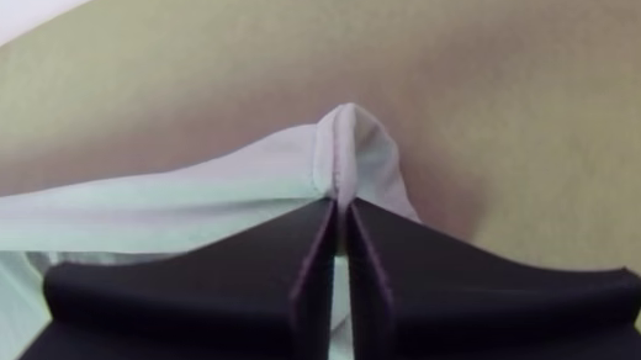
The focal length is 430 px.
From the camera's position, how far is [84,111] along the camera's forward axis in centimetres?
23.5

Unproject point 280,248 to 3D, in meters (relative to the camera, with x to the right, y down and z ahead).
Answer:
(-0.007, 0.011, 0.070)

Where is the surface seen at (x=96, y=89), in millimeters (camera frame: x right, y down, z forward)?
(-140, -50, 233)

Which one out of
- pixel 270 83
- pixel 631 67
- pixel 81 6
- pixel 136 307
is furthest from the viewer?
pixel 81 6

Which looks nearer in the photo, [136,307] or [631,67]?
[136,307]

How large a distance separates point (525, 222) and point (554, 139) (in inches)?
1.41

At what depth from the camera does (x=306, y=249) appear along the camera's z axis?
0.069 m

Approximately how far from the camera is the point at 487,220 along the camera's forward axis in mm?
161

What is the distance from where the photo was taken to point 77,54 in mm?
244

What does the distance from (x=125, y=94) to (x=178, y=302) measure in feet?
0.713

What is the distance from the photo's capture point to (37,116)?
25.3cm

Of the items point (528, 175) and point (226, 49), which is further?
point (226, 49)

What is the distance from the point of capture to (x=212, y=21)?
210 mm

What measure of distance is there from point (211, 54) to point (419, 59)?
106 millimetres

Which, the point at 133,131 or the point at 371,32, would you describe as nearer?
the point at 371,32

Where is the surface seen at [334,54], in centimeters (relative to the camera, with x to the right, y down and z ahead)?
(0.6, -5.7, 18.6)

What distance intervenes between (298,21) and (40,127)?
0.201 meters

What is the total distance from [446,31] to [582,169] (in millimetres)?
84

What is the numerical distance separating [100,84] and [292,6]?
5.19 inches

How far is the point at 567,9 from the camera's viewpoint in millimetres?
154

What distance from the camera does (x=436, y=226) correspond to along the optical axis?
0.168 meters

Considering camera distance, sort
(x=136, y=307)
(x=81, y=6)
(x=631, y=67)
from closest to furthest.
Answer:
1. (x=136, y=307)
2. (x=631, y=67)
3. (x=81, y=6)

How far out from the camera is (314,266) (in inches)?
2.61
